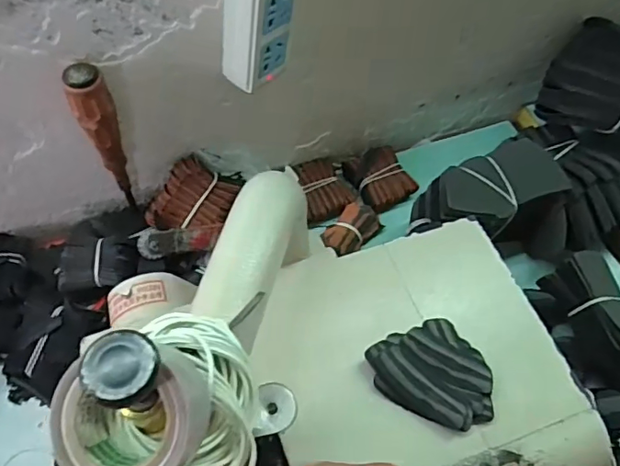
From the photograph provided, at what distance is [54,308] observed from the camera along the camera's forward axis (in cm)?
50.4

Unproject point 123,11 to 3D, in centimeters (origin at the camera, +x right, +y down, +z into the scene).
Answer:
(-13.9, -16.6, 38.9)

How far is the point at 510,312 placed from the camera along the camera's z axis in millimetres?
417

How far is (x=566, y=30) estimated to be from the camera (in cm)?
60.8

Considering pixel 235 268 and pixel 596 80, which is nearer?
pixel 235 268

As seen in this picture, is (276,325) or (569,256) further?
(569,256)

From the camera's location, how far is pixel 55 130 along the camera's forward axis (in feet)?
1.503

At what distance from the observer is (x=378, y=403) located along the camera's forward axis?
377 millimetres

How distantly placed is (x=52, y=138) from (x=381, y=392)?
0.356 m

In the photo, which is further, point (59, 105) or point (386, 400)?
point (59, 105)

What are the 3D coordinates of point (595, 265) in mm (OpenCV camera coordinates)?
(297, 33, 548)

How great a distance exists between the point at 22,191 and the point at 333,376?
1.163 feet

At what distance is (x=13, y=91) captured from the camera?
0.410 metres

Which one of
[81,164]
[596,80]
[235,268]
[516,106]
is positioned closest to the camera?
[235,268]

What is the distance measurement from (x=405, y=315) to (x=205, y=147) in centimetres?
27.6

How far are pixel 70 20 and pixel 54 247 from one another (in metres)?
0.276

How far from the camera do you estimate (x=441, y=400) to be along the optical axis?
36.9cm

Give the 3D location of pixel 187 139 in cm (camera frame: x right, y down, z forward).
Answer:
(-12.6, -9.7, 53.8)

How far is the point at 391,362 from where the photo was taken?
378 millimetres

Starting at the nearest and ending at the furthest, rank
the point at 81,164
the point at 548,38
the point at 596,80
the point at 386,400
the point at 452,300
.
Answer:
the point at 386,400
the point at 452,300
the point at 81,164
the point at 596,80
the point at 548,38

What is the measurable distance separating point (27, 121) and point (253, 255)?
0.267 meters

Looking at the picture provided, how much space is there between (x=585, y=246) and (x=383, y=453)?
0.329 m

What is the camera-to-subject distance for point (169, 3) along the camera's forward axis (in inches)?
15.66
